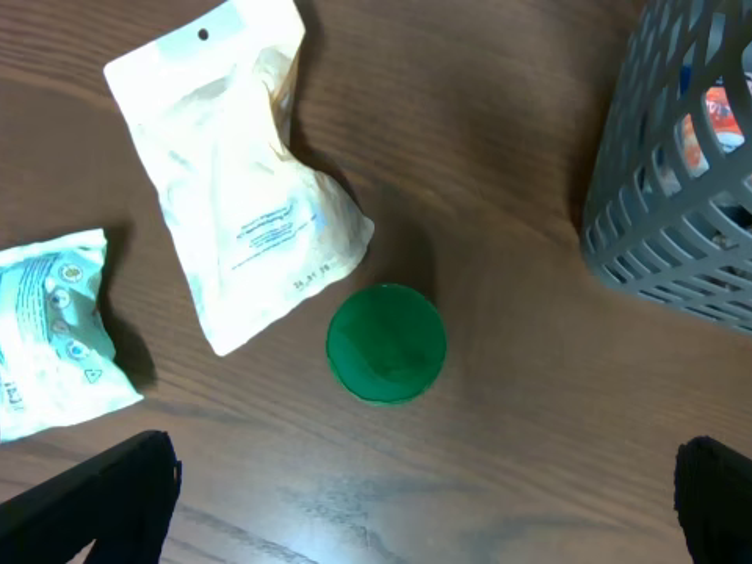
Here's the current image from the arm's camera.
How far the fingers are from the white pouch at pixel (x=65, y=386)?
11.6 inches.
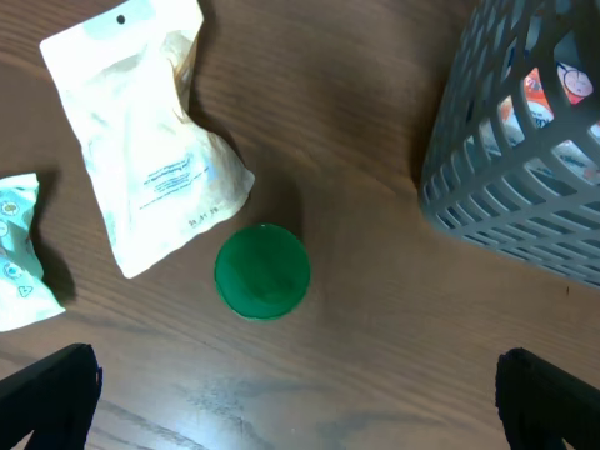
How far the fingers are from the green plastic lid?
7.1 inches.
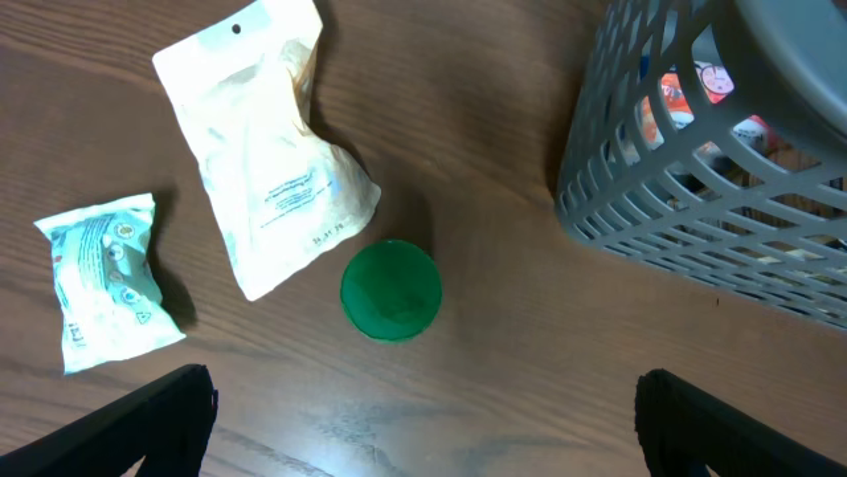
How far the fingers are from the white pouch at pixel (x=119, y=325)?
11.6 inches.
